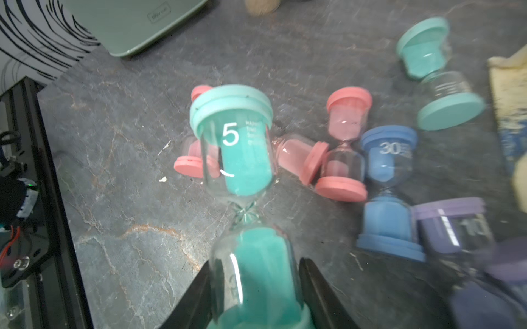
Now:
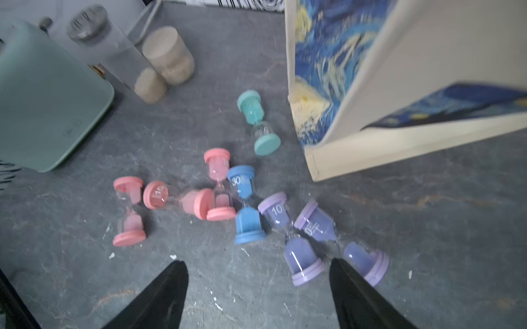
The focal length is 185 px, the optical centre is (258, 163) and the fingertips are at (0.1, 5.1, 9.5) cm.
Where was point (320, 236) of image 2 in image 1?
out of view
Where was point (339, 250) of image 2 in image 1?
out of view
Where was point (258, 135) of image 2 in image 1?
[439, 92]
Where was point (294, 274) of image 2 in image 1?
out of view
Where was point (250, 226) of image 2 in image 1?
[395, 230]
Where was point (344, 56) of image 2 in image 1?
out of view
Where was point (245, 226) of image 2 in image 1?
[384, 226]
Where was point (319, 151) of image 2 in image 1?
out of view
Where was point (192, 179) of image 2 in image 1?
[291, 126]
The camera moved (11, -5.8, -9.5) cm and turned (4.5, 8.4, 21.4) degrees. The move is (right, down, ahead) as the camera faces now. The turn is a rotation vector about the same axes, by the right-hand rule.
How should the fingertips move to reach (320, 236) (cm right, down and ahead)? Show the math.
Same point in image 1: out of view, so can't triangulate
Depth ≈ 22.9 cm
Right of the camera ≈ 7.7 cm
Down from the camera ≈ 8.4 cm
From the fingertips = (right, down, depth) - fingertips = (7.7, 8.4, 22.9) - (0.1, 5.1, 9.5) = (7.6, 3.3, 13.4) cm
Would closing now pinch that exact spot? no
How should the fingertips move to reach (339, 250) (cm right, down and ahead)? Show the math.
Same point in image 1: out of view, so can't triangulate
Depth ≈ 24.6 cm
Right of the camera ≈ 10.8 cm
Down from the camera ≈ 10.8 cm
From the fingertips = (right, down, depth) - fingertips = (10.8, 10.8, 24.6) - (0.1, 5.1, 9.5) = (10.7, 5.7, 15.1) cm
Would closing now pinch that exact spot? no
